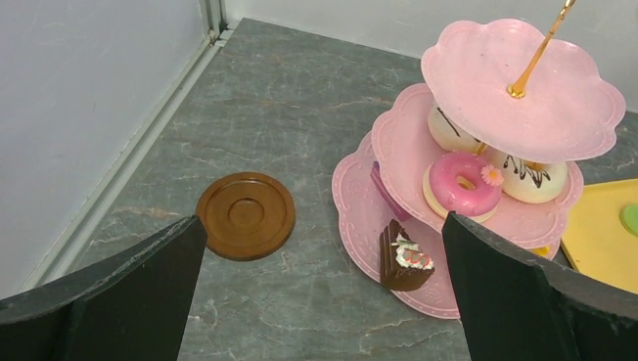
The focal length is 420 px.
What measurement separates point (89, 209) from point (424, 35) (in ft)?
1.729

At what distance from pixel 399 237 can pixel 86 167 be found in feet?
1.247

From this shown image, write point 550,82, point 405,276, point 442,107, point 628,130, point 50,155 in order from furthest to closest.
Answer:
point 628,130
point 50,155
point 405,276
point 550,82
point 442,107

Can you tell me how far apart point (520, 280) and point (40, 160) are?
486 mm

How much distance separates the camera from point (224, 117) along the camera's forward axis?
0.567m

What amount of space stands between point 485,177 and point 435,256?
0.136 meters

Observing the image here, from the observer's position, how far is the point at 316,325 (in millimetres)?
418

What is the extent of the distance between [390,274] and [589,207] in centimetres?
29.5

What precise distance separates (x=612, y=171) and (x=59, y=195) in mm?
700

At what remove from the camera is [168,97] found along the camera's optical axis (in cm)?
62.4

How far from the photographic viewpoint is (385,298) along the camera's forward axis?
43.8 centimetres

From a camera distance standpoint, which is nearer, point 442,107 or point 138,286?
point 138,286

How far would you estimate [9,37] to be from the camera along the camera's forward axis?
370 mm

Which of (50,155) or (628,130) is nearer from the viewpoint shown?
(50,155)

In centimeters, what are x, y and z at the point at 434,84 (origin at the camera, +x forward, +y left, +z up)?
(31.8, -8.8, 7.3)

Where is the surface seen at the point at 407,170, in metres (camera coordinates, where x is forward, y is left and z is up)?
(0.402, -0.084, 0.009)

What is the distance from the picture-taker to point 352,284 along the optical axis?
0.444m

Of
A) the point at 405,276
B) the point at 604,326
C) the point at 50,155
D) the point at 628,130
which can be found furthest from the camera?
the point at 628,130

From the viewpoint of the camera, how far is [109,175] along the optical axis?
1.799 ft

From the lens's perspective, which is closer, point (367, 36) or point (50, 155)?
point (50, 155)

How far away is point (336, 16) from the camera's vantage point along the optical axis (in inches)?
25.95

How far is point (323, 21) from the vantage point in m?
0.671

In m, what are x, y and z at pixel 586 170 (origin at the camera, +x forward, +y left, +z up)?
(0.560, -0.362, 0.013)
